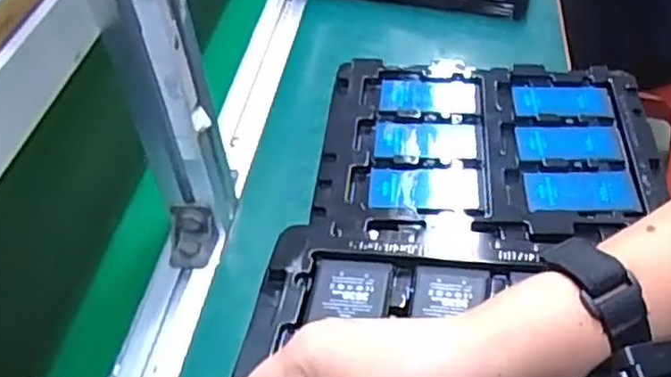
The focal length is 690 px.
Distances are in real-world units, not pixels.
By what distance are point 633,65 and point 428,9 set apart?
0.517 metres

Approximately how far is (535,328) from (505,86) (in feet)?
1.236

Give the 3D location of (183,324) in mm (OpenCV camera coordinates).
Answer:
(-103, 98, 519)

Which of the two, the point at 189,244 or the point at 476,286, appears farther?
the point at 189,244

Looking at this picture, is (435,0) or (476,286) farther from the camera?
(435,0)

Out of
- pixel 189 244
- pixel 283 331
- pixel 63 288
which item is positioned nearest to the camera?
pixel 283 331

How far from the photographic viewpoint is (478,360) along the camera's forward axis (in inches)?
11.09

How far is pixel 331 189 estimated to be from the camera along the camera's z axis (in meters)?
0.554

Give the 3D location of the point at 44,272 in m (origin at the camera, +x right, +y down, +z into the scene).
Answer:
(-0.267, 0.082, 0.725)

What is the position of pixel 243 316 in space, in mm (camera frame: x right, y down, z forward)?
(-65, 96, 535)

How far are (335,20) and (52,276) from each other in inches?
15.49

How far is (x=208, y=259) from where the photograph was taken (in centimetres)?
56.4

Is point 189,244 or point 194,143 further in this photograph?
point 189,244

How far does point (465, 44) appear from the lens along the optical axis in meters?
0.796

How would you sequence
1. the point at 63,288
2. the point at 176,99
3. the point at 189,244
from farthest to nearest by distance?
the point at 63,288 → the point at 189,244 → the point at 176,99

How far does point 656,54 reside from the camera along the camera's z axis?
111.6cm

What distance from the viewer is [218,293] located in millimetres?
541

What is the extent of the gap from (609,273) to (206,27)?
99.6cm

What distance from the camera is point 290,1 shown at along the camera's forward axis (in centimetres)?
84.1

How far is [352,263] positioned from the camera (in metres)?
0.428

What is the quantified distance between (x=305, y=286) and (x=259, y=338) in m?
0.042

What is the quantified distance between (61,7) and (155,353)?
0.232 m

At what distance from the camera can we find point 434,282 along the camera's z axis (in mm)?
413
